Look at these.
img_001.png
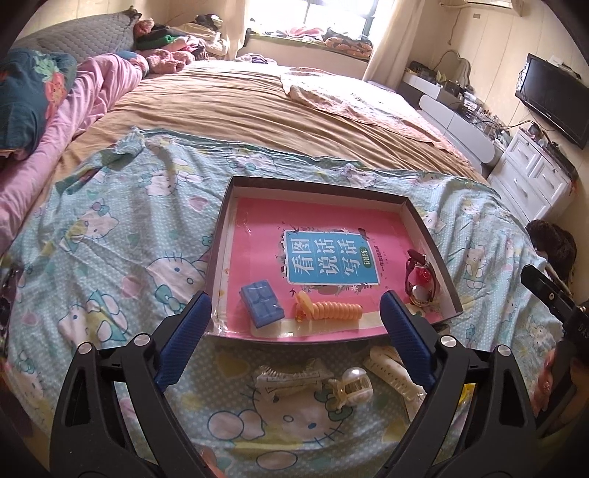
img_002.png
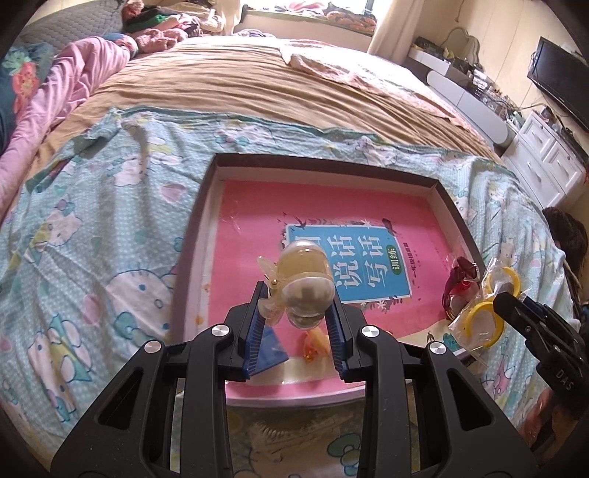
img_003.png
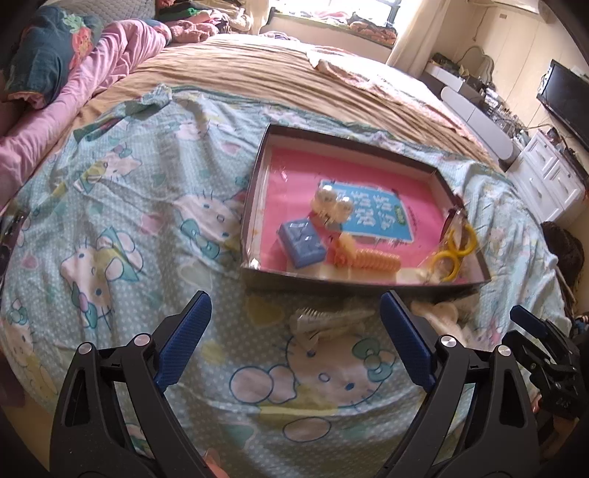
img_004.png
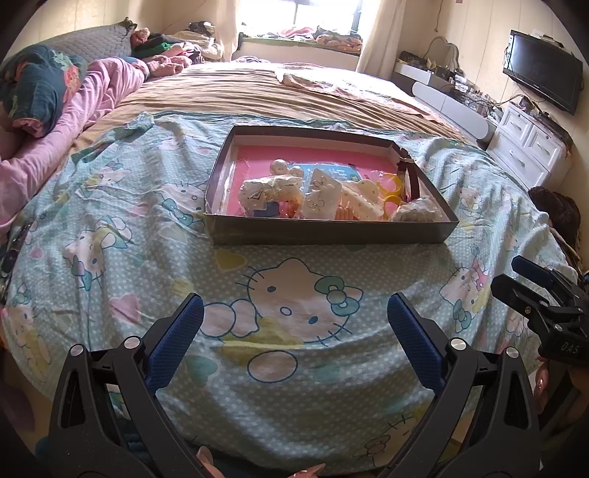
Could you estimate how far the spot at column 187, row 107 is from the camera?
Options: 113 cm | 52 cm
52 cm
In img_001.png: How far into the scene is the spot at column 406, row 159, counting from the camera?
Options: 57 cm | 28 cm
57 cm
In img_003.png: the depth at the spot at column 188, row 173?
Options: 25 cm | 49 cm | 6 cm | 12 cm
25 cm
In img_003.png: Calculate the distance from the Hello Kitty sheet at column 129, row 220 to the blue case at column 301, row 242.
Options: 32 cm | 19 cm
19 cm
